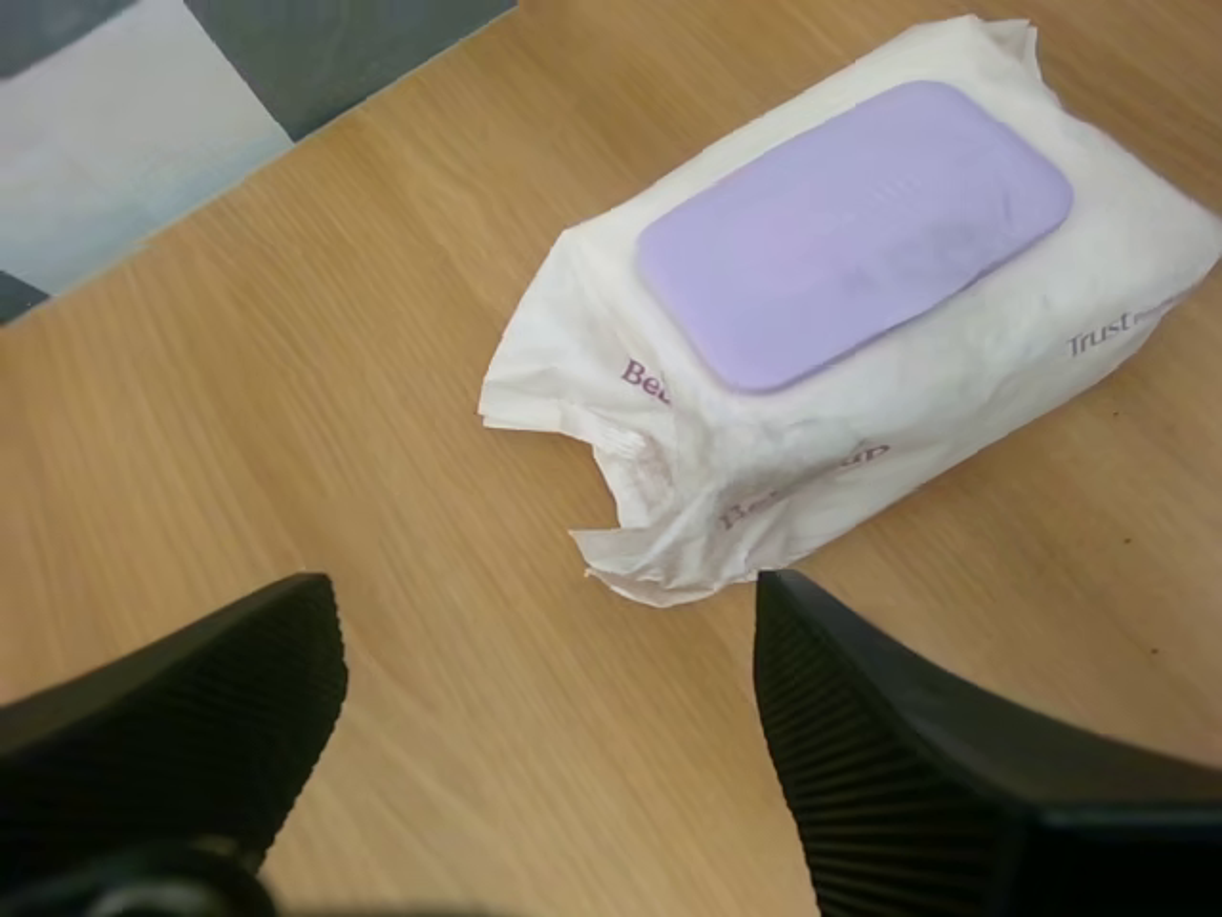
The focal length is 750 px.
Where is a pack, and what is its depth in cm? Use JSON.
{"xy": [764, 461], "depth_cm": 19.0}
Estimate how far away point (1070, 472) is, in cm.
24.5
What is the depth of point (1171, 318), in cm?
25.8
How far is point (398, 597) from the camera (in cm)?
26.7
